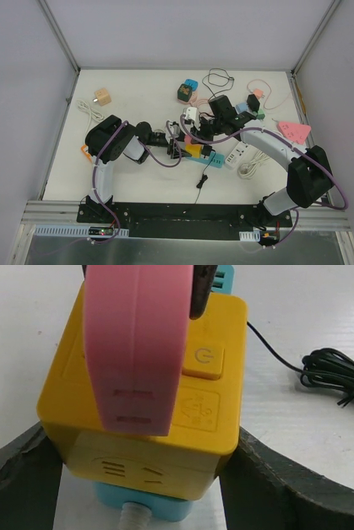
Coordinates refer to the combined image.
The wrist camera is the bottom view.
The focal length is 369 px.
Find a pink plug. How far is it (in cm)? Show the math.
Position in the image: (139, 303)
Edge pixels: (85, 300), (189, 307)
Apparent size = √((189 − 85)² + (307 − 300)²) = 104 px
True size ≈ 1.8 cm
Distance = focal length × true size ÷ apparent size = 369 × 1.8 ÷ 104 = 6.4 cm
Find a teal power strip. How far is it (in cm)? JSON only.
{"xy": [144, 506], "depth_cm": 16.3}
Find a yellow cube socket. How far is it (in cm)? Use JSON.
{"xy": [202, 408], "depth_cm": 10.2}
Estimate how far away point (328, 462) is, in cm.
19.1
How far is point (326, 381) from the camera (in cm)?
21.0
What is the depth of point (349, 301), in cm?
26.1
